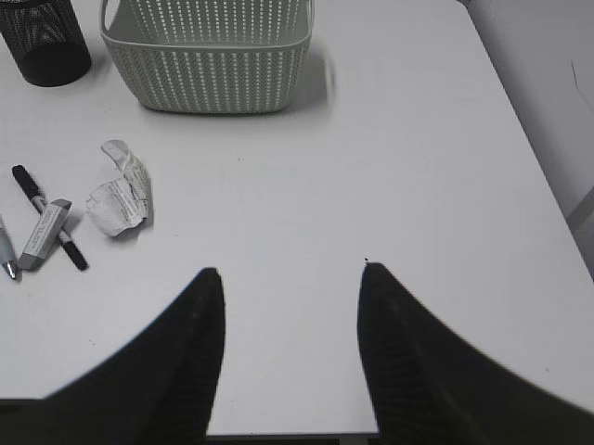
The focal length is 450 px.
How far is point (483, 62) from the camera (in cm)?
55.8
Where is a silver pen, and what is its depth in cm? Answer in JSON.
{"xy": [6, 252], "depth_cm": 36.7}
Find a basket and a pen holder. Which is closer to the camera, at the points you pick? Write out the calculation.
Basket: pixel (188, 56), depth ~ 41.6 cm
Pen holder: pixel (40, 30), depth ~ 46.4 cm
Comparison: 41.6 < 46.4
Closer: basket
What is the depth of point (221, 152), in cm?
45.4
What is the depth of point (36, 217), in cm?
39.9
